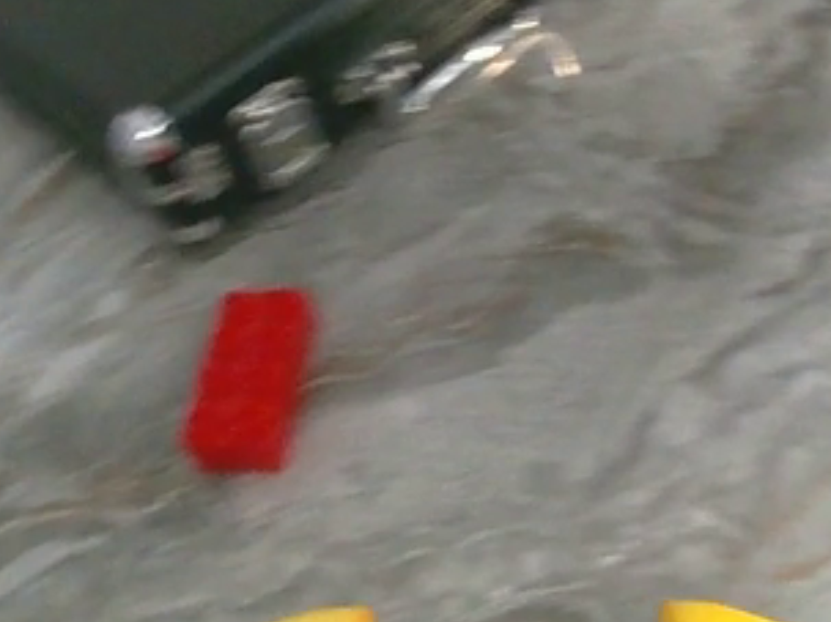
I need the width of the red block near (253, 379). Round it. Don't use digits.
four centimetres
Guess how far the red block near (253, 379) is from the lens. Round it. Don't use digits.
thirty-six centimetres
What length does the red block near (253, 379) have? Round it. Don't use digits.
seven centimetres
